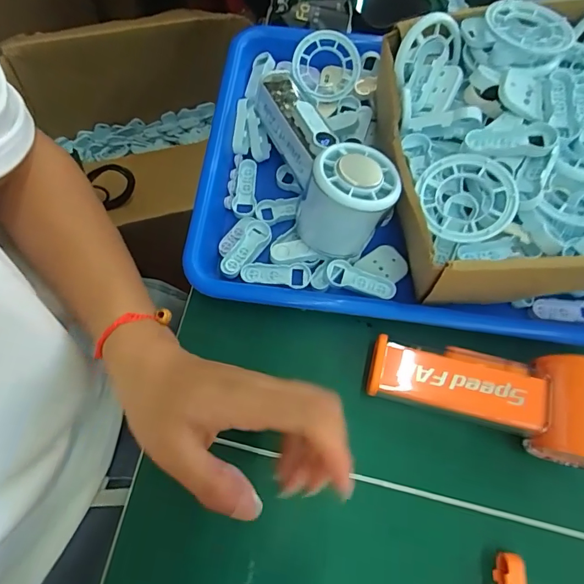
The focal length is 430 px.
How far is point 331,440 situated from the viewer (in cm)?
20.6

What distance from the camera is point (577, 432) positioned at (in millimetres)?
253

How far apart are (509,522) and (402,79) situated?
297mm

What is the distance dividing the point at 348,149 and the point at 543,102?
12.3 centimetres

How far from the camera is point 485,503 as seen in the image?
0.282 m

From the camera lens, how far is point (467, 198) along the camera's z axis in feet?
0.884

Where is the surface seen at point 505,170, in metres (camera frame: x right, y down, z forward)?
(0.126, -0.072, 0.268)

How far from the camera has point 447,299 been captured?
0.979ft

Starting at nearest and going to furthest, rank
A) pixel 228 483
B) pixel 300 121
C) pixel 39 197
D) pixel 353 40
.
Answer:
pixel 228 483
pixel 39 197
pixel 300 121
pixel 353 40

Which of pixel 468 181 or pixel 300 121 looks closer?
pixel 468 181

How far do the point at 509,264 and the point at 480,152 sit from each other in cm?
7.4

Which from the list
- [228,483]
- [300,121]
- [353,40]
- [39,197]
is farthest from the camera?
[353,40]

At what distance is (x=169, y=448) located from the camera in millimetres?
210

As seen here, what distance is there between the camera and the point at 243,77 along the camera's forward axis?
0.385 metres

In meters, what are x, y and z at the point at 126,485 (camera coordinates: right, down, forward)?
(-0.133, 0.155, 0.337)

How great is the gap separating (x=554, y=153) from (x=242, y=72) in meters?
0.257

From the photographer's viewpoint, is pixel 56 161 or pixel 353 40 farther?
pixel 353 40

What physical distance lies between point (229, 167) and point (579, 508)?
33.6 centimetres

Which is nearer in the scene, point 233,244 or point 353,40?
point 233,244

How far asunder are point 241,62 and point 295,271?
199mm

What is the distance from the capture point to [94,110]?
773 millimetres

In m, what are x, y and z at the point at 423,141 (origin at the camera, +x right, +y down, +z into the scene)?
(0.087, -0.100, 0.294)

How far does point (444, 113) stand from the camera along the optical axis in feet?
0.947
